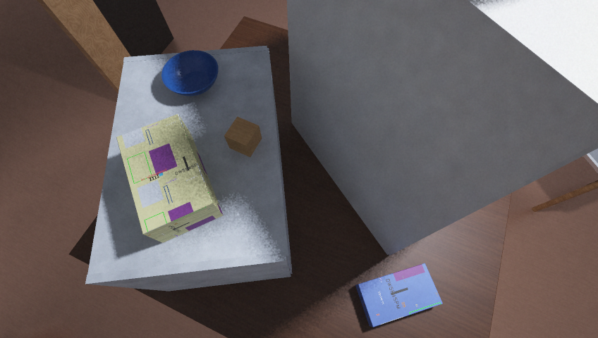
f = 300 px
How much distance separates the camera from the bowl at (x=190, y=72), in mm? Answer: 586
Does the block at (x=243, y=136) fall at a range of less than 200 millimetres from the camera? Answer: no
Measure how far the bowl at (x=190, y=72) and the block at (x=243, y=136) are from each other. I need it in mm. Answer: 212
Estimate depth: pixel (x=1, y=321). I need it in mm. Answer: 1428
